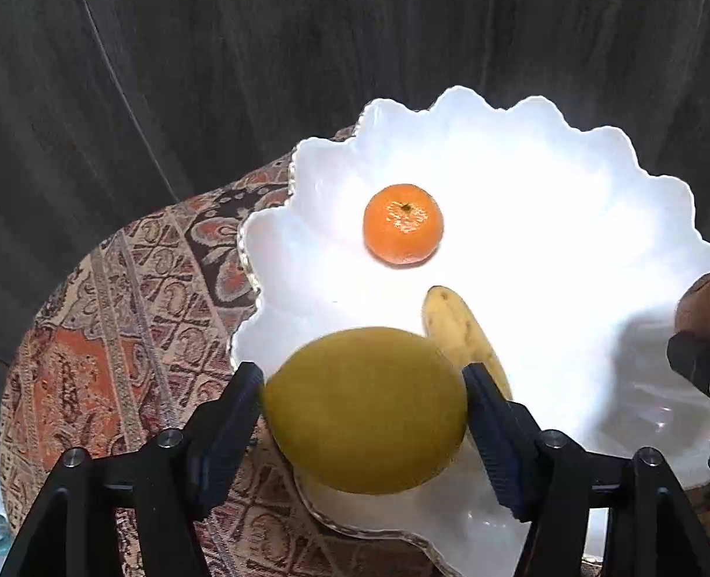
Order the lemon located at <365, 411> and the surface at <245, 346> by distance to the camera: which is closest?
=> The lemon located at <365, 411>
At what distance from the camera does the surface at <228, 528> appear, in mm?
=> 148mm
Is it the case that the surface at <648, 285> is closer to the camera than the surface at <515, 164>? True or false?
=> True
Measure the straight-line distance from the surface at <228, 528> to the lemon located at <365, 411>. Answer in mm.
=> 133mm
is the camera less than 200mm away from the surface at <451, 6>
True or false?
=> False
